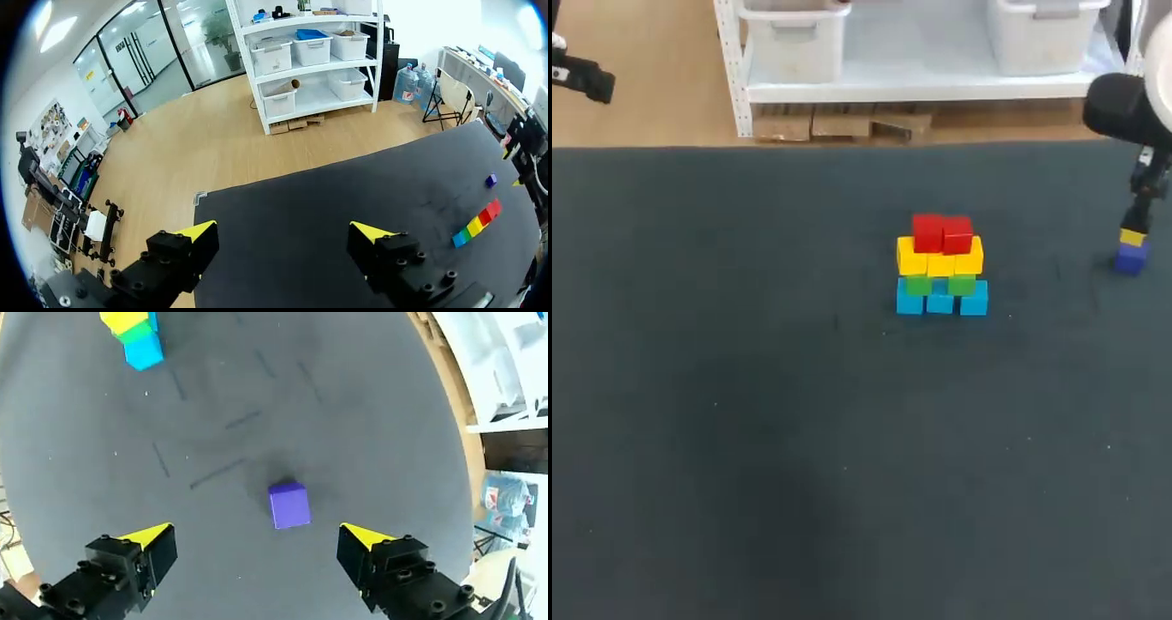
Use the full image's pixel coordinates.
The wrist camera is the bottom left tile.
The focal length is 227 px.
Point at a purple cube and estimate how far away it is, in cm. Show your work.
Location: (289, 505)
Edge pixels: (270, 506), (307, 499)
Span in the image = sqrt((307 - 270)^2 + (506 - 499)^2) = 38 px
Actual span: about 3.0 cm
Distance from the camera = focal length * actual span / span in the image = 227 * 3.0 / 38 = 17.9 cm
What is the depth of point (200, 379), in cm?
20.3
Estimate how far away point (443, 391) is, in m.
0.220
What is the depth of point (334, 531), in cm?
21.0
